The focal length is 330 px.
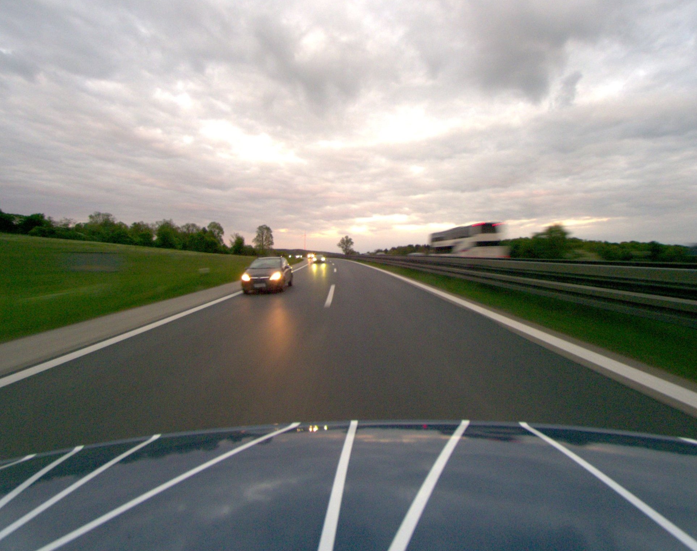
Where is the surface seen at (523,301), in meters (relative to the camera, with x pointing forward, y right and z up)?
(9.02, 4.84, -0.70)

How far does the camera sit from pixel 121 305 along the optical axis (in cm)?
1076

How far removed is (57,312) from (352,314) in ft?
25.5

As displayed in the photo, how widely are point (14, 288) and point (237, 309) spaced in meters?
14.6

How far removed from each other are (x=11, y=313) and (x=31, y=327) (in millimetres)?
1185

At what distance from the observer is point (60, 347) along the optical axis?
657 centimetres

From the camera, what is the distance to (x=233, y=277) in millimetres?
21035

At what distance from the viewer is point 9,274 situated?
2117 centimetres

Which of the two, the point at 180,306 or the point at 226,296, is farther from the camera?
the point at 226,296

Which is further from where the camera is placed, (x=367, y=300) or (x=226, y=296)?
(x=226, y=296)

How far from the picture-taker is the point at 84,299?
11.0 m

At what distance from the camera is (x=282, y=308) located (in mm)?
10273

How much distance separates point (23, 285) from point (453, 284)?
21.6 meters

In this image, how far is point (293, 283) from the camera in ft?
54.4

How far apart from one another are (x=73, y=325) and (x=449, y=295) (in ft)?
36.0

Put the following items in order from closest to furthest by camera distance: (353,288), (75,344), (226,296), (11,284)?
(75,344)
(226,296)
(353,288)
(11,284)

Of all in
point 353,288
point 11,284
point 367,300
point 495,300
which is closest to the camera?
point 495,300

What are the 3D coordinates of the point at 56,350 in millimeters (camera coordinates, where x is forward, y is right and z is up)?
(6475, -5537, -1396)

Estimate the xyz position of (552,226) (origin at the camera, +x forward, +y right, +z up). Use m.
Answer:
(34.38, 21.73, 5.19)

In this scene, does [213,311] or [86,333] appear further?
[213,311]

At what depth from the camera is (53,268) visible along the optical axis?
24062mm

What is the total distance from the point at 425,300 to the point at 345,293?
3.67m

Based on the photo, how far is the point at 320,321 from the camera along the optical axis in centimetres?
823
